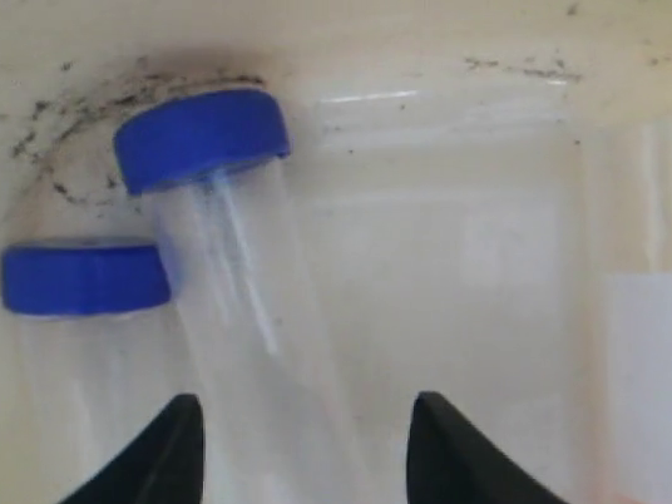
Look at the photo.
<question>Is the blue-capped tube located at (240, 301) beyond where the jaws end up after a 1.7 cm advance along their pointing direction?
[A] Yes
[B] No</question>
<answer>A</answer>
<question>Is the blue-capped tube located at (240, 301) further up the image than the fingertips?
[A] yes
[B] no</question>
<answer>A</answer>
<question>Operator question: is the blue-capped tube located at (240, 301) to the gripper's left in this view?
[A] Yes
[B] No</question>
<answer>A</answer>
